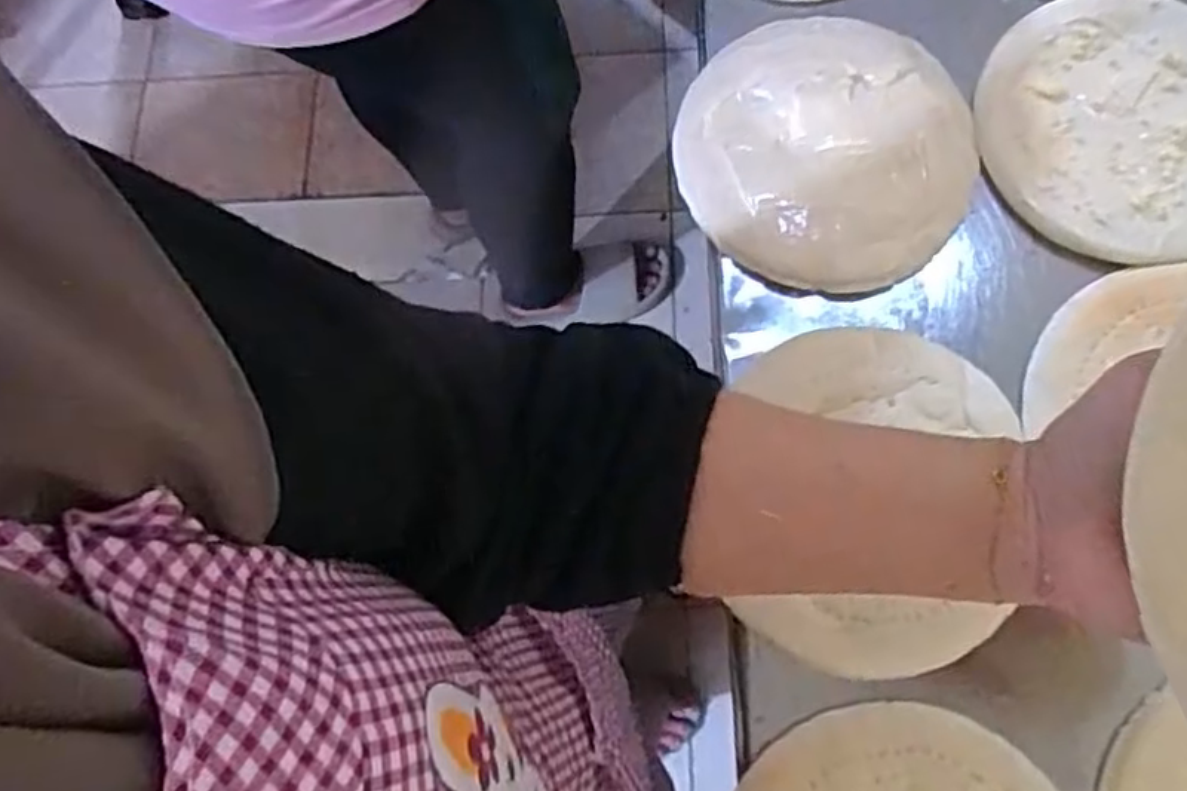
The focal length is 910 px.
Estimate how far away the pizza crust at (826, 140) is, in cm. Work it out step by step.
Edge pixels: (672, 156), (978, 156)
Actual size: about 20.7 cm
Apparent size = 978 - 672 = 306 px
Depth = focal length * actual size / apparent size = 910 * 20.7 / 306 = 61.6 cm
